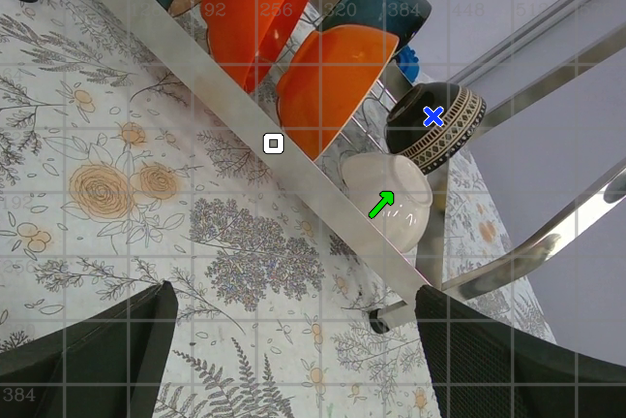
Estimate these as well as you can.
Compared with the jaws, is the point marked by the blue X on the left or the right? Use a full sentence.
Compared with the jaws, the point marked by the blue X is off to the right.
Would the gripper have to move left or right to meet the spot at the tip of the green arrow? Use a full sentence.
The spot at the tip of the green arrow lies to the gripper's right.
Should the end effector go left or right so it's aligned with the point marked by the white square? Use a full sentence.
Horizontally, the point marked by the white square is offset from the gripper to the left.
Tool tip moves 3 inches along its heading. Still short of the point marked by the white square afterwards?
yes
